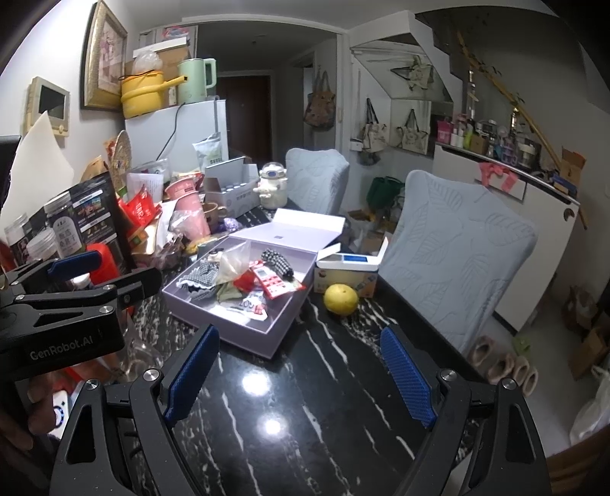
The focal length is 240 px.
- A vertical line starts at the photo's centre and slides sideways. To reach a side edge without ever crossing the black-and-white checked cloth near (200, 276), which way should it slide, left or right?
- right
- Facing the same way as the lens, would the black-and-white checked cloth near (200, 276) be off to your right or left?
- left
